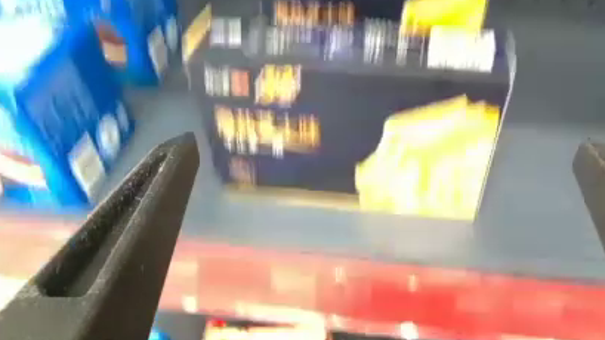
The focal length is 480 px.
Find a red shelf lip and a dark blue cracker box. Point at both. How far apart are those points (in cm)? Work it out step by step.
Red shelf lip: at (349, 293), depth ≈ 27.5 cm
Dark blue cracker box: at (3, 123), depth ≈ 24.9 cm
Difference across the image ≈ 20.3 cm
Depth difference = 27.5 − 24.9 = 2.6 cm
Total distance = √(difference across the image² + depth difference²) = √(20.3² + 2.6²) = 20.5 cm
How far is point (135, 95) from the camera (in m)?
0.372
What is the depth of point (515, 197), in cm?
29.8
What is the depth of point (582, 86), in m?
0.371
